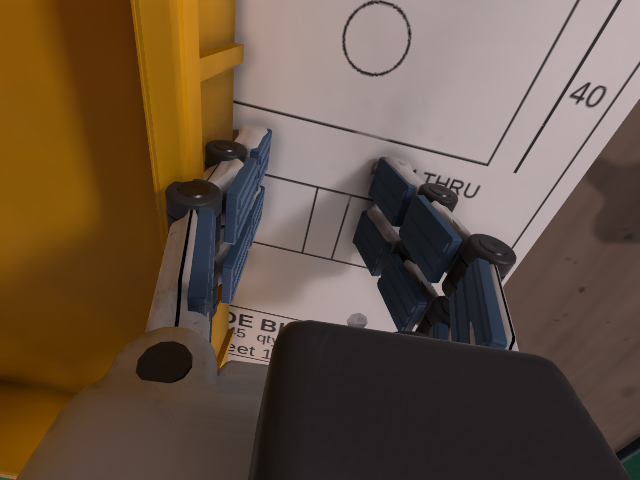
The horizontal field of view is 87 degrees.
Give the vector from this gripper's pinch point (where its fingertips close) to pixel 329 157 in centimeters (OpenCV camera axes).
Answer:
(0.1, -2.4, 0.6)

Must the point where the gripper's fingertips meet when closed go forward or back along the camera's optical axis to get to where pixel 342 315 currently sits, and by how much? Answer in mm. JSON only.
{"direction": "forward", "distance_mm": 63}

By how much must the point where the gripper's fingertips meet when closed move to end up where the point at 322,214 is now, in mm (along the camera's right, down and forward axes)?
(-2, 1, 23)

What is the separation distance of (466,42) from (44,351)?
0.33m

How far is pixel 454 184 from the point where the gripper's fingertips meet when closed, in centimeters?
6.1

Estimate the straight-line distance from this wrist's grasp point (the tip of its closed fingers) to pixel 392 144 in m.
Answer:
0.04

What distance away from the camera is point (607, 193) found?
154 mm

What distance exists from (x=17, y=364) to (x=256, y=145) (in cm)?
29.2

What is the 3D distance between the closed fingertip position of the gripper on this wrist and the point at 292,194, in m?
0.03

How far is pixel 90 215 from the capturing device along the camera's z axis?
0.591 ft

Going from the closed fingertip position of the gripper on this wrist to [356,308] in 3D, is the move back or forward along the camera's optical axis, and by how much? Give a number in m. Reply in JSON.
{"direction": "forward", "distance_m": 0.059}

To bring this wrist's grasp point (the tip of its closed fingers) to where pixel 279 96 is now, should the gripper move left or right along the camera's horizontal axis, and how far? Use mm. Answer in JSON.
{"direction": "left", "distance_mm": 20}

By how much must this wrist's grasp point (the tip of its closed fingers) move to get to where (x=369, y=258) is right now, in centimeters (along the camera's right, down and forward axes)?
(2.0, 2.2, 0.8)

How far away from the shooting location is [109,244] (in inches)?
7.50

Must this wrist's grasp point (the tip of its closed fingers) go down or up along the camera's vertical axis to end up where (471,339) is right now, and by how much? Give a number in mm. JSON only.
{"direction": "down", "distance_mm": 37}

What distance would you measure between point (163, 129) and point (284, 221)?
9.5cm

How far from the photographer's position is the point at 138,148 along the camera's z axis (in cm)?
15.6

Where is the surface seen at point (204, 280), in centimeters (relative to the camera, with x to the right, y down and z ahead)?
(-2.3, 0.8, 6.8)

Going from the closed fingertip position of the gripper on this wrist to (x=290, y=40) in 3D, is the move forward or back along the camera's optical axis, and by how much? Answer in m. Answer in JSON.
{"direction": "back", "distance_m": 0.019}

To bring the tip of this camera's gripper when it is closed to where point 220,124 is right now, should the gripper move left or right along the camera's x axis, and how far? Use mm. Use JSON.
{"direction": "left", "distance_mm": 42}
